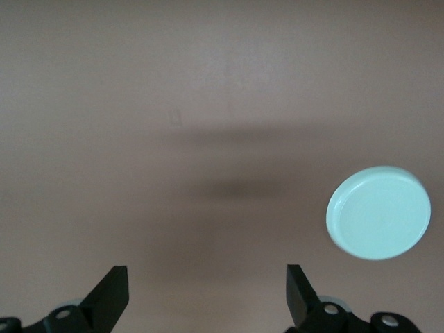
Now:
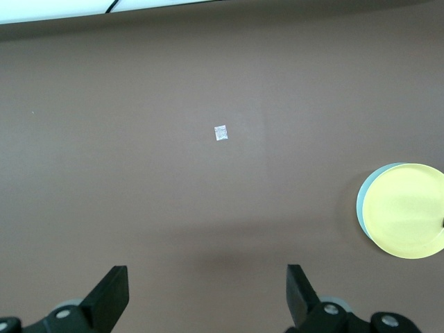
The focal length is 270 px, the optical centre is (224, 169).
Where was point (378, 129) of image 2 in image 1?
[365, 125]
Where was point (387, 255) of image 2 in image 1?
[351, 261]
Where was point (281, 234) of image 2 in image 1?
[240, 235]
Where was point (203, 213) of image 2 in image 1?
[156, 210]
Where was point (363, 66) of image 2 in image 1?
[359, 41]
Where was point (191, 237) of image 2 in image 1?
[144, 233]
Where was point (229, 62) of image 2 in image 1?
[184, 26]
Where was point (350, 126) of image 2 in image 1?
[331, 120]
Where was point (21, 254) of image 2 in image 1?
out of view
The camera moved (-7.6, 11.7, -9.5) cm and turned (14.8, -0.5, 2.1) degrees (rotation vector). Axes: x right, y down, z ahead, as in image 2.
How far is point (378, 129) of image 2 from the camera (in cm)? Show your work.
In image 1: (365, 125)
Lens distortion: small
With the camera's turn undone = (365, 125) rotated by (-14.8, 0.5, -2.1) degrees = (366, 190)
Parallax in y = 190 − 129 = 61 px
Pixels from centre = 190 − 169 = 21 px
Depth = (focal length × move down − pixels from centre × move ahead) / parallax = (270 × 11.7 − 21 × (-9.5)) / 61 = (3159 − (-199.5)) / 61 = 3358.5 / 61 = 55.1 cm
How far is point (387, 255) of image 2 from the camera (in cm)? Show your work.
In image 1: (351, 261)
Lens distortion: small
With the camera's turn undone = (351, 261) rotated by (-14.8, 0.5, -2.1) degrees = (376, 343)
Parallax in y = 343 − 255 = 88 px
Pixels from centre = 343 − 169 = 174 px
Depth = (focal length × move down − pixels from centre × move ahead) / parallax = (270 × 11.7 − 174 × (-9.5)) / 88 = (3159 − (-1653)) / 88 = 4812 / 88 = 54.7 cm
